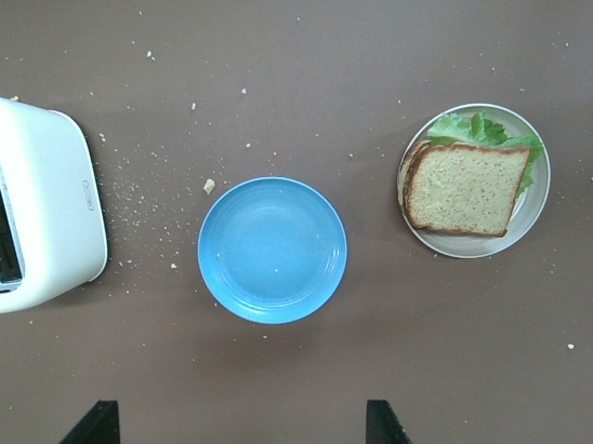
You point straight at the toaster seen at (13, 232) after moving 24.7 cm left and 5.8 cm up.
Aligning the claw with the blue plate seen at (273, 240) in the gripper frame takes 1.3 cm right and 4.1 cm up.
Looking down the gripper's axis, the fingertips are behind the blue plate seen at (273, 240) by 41.3 cm.
